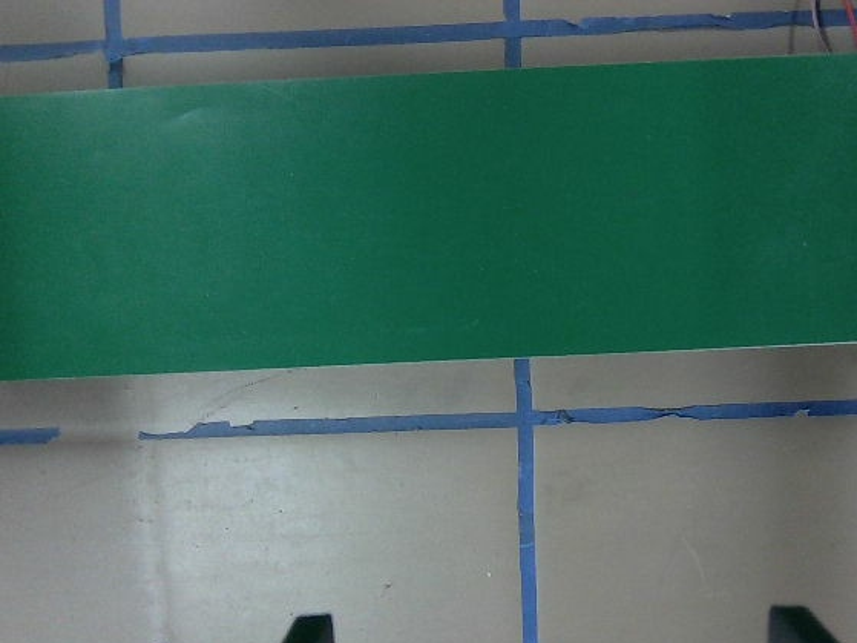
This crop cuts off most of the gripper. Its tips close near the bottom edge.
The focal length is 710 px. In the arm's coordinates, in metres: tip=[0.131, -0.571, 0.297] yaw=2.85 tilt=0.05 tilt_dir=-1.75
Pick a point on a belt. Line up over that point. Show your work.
Belt: pixel (491, 215)
Where the gripper would land: (517, 431)
Gap right in the picture ≈ -0.012 m
Gap up in the picture ≈ 0.126 m
Picture right, in the arm's axes = (cos(yaw), sin(yaw)) = (cos(2.85), sin(2.85)) = (-0.958, 0.287)
Picture up, in the arm's axes = (-sin(yaw), cos(yaw)) = (-0.287, -0.958)
Move = gap right * picture right + gap up * picture up = -0.012 * (-0.958, 0.287) + 0.126 * (-0.287, -0.958) = (-0.025, -0.124) m
New position = tip + move = (0.131, -0.571) + (-0.025, -0.124) = (0.106, -0.695) m
Length of the move = sqrt((-0.025)^2 + (-0.124)^2) = 0.126 m
Already lined up (within 0.02 m)? 0.126 >= 0.02, so no
